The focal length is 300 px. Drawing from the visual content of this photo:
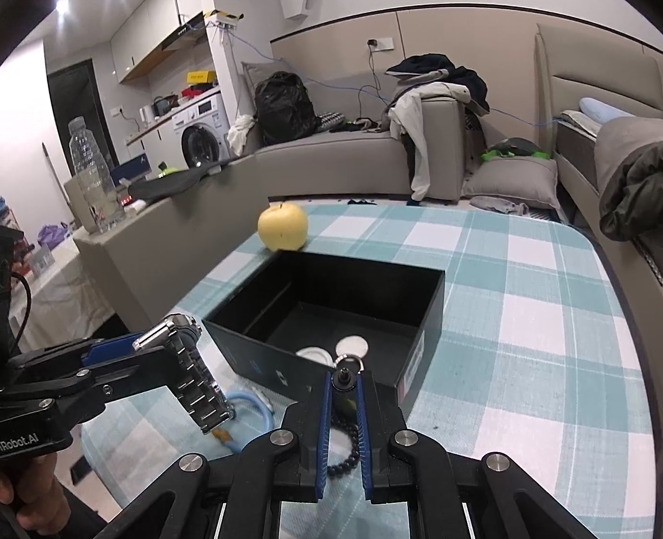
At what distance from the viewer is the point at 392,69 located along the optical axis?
4.037 ft

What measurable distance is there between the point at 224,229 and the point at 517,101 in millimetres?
1800

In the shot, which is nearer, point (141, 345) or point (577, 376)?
point (141, 345)

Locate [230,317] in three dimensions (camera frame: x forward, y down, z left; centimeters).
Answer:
(26.2, 4.3, 9.3)

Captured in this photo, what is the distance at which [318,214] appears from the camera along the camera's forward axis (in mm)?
567

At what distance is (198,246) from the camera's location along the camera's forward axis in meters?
0.49

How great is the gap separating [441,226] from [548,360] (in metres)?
0.28

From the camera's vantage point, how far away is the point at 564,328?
0.756 ft

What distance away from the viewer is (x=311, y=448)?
72 mm

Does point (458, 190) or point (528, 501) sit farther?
point (458, 190)

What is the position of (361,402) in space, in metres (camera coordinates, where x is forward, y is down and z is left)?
(0.095, 0.046, -0.010)

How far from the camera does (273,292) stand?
0.31 meters

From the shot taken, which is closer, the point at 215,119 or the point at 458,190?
the point at 458,190

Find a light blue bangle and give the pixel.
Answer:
(251, 404)

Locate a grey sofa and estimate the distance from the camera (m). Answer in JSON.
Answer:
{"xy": [335, 160], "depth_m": 1.436}

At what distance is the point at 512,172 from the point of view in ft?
3.83

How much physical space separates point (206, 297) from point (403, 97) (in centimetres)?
117.6

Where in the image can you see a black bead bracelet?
[345, 455]

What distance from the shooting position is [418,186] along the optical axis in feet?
4.17

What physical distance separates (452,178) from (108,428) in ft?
4.69
